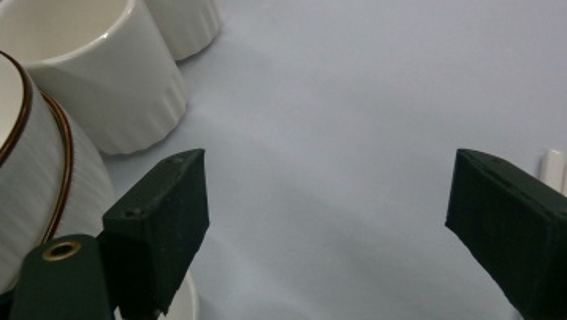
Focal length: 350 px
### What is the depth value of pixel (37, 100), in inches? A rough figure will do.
About 4 inches.

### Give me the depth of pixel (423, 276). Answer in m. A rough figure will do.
About 0.14 meters.

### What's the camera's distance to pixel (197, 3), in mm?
About 194 millimeters.

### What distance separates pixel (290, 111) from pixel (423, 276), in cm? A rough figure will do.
About 10 centimeters.

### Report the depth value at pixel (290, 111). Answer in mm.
About 189 millimeters.

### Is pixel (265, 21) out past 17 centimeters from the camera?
Yes.

